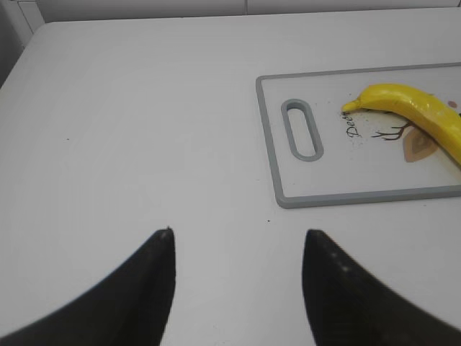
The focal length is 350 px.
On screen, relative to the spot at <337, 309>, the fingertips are higher.
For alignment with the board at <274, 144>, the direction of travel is right.
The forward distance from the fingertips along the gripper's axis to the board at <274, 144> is 323mm.
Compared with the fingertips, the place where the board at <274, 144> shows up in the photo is higher.
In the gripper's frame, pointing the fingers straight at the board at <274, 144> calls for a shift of 48mm to the right and 61mm down.
